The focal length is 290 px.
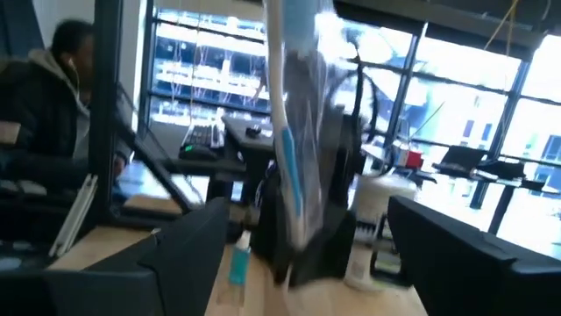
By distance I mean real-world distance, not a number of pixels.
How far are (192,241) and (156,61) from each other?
367.4cm

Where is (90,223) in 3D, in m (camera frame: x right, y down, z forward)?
(-0.397, 0.135, 0.568)

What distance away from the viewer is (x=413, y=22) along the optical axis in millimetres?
3434

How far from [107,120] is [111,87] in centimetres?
6.3

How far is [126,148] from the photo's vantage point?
1.994ft

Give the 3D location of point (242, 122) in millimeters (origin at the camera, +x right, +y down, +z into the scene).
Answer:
(-200, -157, 1287)

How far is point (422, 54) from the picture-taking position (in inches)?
137.87

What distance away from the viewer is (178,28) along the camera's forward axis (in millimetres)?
3192

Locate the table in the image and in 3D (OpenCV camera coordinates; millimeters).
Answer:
(263, 294), at (-39, 234, 480)

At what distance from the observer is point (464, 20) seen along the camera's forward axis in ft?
10.879

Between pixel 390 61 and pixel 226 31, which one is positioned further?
pixel 390 61

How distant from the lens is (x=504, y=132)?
3763 mm

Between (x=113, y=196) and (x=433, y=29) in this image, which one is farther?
(x=433, y=29)

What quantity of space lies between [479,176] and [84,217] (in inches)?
108.12

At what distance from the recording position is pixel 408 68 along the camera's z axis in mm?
3528

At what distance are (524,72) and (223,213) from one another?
4815 mm

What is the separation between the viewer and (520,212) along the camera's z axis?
369.3 centimetres

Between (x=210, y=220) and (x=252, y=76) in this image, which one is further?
(x=252, y=76)
